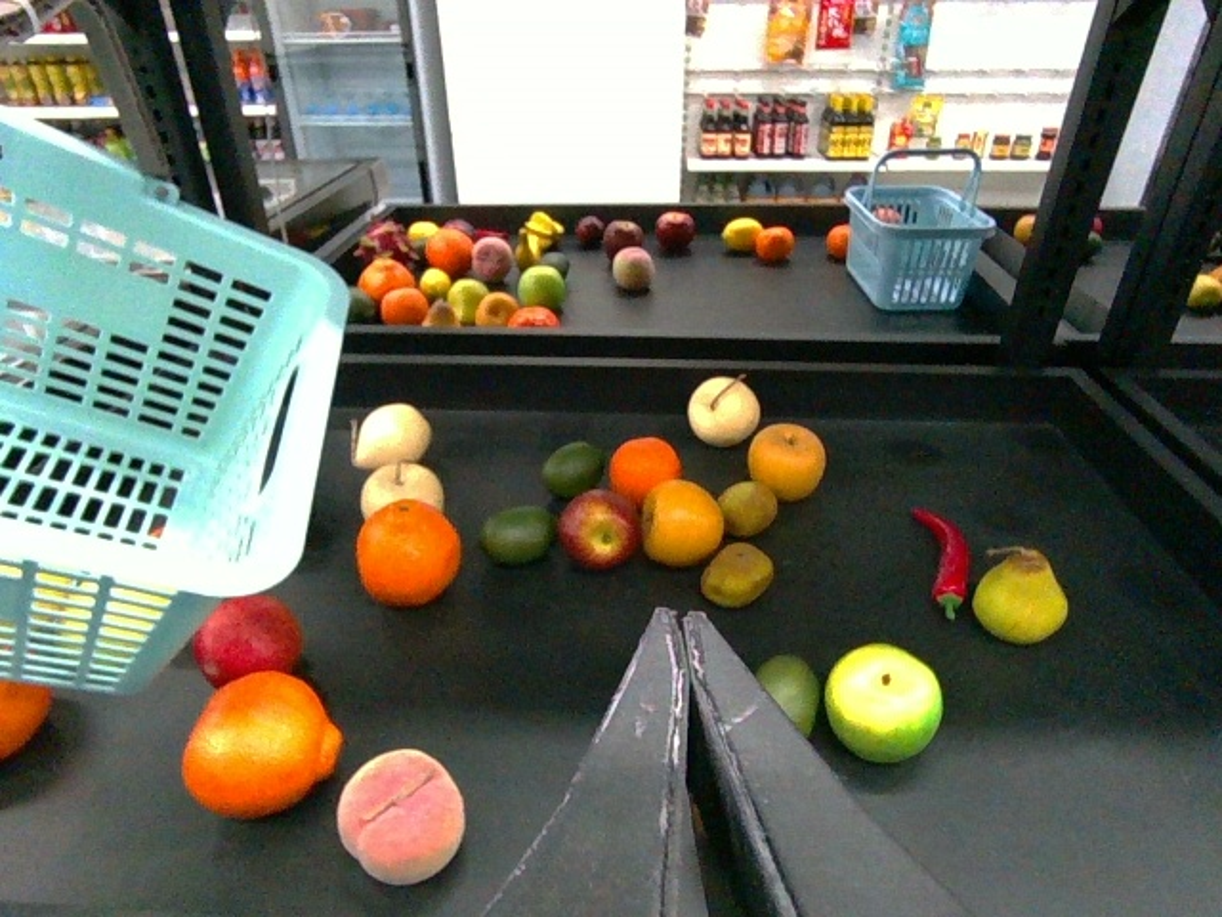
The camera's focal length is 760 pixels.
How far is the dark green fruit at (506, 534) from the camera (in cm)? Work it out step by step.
Real size ~ 7.4 cm
Opposite edges: (480, 534), (554, 534)
Size in the image = 554 - 480 = 74 px
Depth = focal length * real size / size in the image = 760 * 7.4 / 74 = 76.0 cm
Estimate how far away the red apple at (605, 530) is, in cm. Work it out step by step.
Real size ~ 8.1 cm
Opposite edges: (558, 530), (640, 530)
Size in the image = 640 - 558 = 82 px
Depth = focal length * real size / size in the image = 760 * 8.1 / 82 = 75.1 cm
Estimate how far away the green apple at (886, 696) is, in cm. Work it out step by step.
Real size ~ 8.5 cm
Opposite edges: (852, 749), (913, 657)
Size in the image = sqrt((913 - 852)**2 + (749 - 657)**2) = 110 px
Depth = focal length * real size / size in the image = 760 * 8.5 / 110 = 58.7 cm
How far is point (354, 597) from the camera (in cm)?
73.3
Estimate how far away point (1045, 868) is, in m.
0.505
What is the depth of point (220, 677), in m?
0.591
